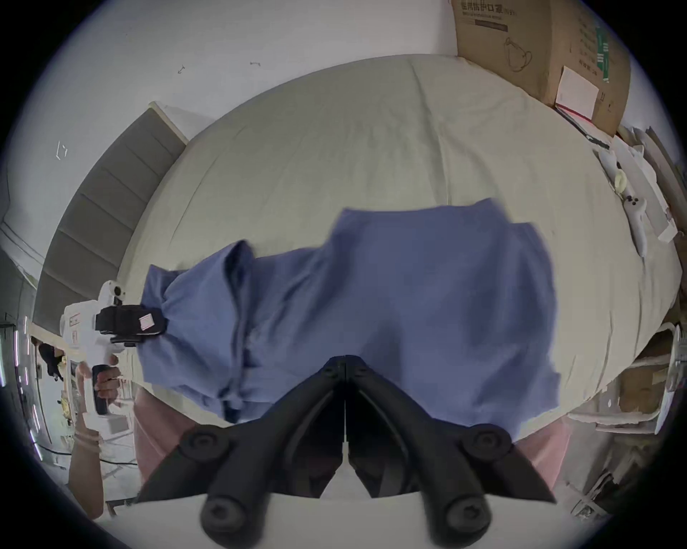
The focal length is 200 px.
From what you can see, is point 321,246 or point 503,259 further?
point 321,246

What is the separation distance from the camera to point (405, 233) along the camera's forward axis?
17.8 cm

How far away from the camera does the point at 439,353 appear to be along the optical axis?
0.133m

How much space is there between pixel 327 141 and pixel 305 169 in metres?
0.070

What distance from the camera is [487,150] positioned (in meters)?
0.191

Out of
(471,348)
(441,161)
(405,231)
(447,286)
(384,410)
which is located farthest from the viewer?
(441,161)

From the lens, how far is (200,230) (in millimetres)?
281

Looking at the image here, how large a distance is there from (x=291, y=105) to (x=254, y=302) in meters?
0.528

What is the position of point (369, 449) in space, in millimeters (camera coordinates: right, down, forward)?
(11, 73, 64)

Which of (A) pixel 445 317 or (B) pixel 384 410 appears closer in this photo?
(B) pixel 384 410

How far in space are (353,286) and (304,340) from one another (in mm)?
63

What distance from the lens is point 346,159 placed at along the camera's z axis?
24.2 centimetres

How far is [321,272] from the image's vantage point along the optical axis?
0.183 m

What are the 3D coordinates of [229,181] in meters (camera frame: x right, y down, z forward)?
(-0.211, -0.175, 0.315)

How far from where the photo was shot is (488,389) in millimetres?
110

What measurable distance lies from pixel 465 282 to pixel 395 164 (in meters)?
0.159

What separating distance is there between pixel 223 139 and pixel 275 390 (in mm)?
684

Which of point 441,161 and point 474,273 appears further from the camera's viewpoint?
point 441,161

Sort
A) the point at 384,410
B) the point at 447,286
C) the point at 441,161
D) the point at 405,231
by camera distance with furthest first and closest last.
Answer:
the point at 441,161 → the point at 405,231 → the point at 447,286 → the point at 384,410

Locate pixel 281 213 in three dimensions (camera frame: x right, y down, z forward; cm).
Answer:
(-7.5, -7.4, 23.3)

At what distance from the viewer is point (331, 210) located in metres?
0.213

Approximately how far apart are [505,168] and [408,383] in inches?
10.41

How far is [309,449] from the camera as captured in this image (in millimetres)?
53
